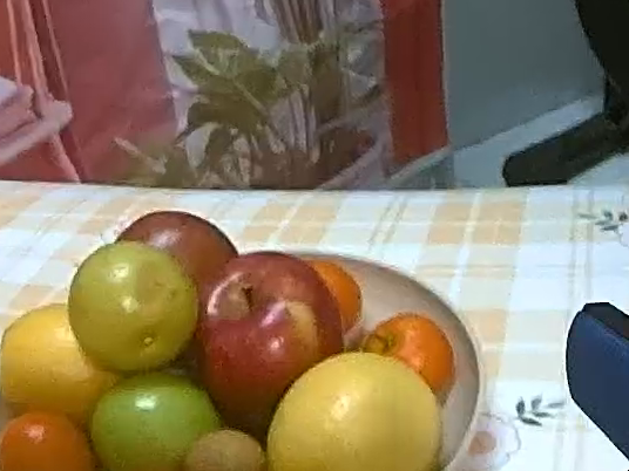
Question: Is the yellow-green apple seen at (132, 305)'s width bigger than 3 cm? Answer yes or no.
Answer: Yes.

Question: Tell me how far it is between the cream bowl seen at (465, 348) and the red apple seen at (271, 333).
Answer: Approximately 7.6 cm.

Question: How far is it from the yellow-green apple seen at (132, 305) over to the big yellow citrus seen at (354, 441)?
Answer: Approximately 9.0 cm.

